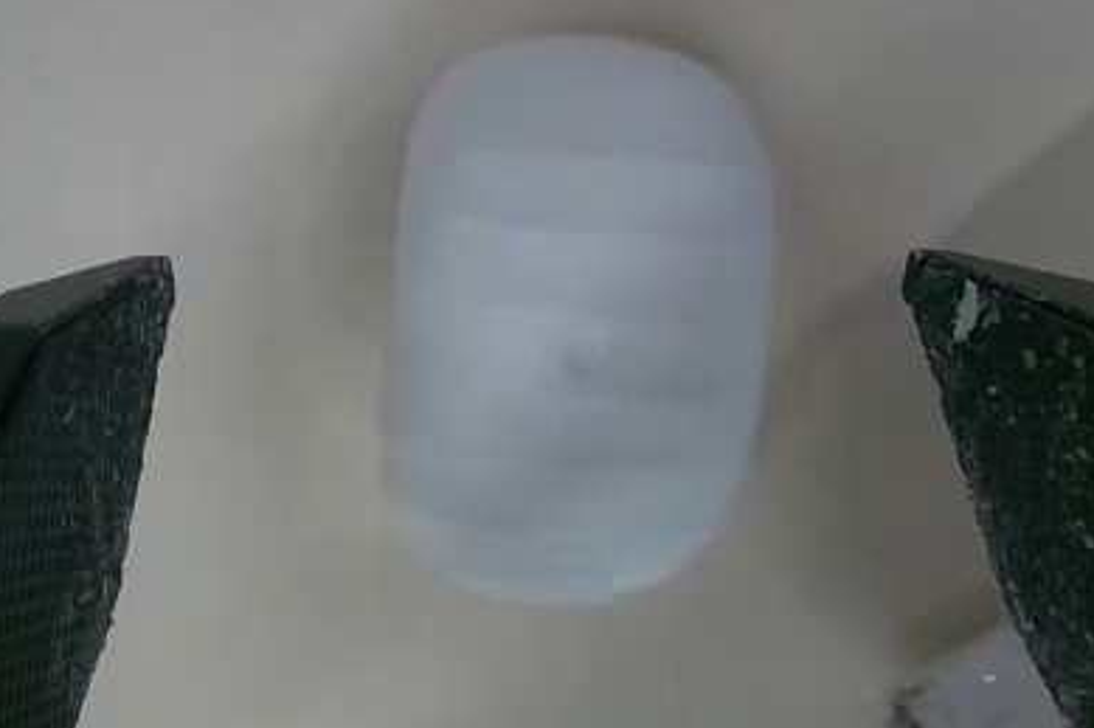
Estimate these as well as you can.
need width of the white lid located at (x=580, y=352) 40 mm
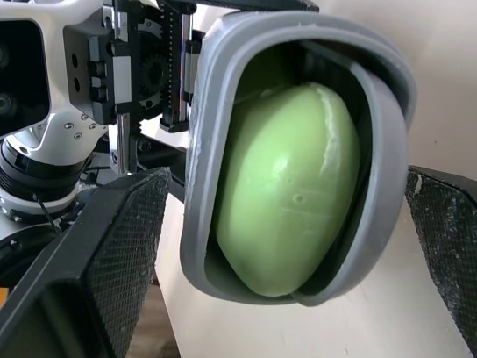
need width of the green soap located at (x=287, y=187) 28 mm
